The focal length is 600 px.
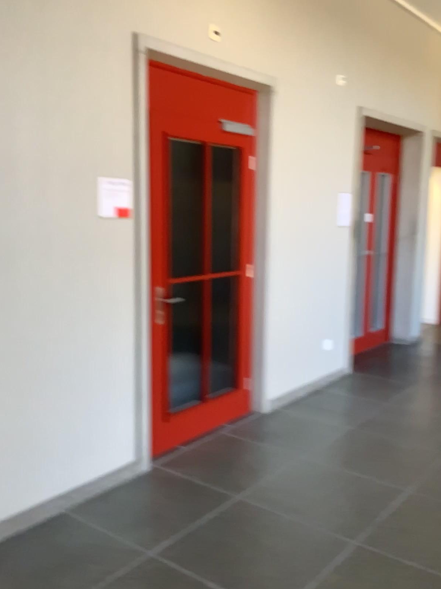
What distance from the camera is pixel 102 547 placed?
2.77 m

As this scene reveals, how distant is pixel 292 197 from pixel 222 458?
2.01 meters

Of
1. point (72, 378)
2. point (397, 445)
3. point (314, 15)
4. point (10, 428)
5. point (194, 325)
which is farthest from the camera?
point (314, 15)

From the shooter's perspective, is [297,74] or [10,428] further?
[297,74]

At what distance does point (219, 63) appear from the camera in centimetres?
376

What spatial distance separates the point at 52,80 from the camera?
9.34ft

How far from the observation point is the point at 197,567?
8.66 ft

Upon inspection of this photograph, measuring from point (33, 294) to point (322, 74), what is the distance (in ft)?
10.2

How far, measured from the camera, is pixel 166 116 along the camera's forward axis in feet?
11.8

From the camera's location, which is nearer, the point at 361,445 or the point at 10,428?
the point at 10,428

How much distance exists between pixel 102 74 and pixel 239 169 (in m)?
1.48

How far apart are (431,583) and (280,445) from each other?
5.12 ft

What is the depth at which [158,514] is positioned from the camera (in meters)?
3.07

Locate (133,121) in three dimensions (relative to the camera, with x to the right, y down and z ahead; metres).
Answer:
(-0.48, -0.95, 3.31)

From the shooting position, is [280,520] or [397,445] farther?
[397,445]

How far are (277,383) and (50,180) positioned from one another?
8.18 feet

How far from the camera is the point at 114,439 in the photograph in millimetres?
3414

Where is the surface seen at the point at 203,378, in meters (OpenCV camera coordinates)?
(-0.13, 0.60, 4.35)

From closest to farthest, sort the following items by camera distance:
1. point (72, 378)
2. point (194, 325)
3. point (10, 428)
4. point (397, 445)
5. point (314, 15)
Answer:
point (10, 428), point (72, 378), point (397, 445), point (194, 325), point (314, 15)

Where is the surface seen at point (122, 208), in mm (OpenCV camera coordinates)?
(-535, -471, 3281)

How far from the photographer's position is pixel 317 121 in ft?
15.7

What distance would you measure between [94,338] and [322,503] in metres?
1.50

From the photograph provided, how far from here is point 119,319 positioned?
3.36m
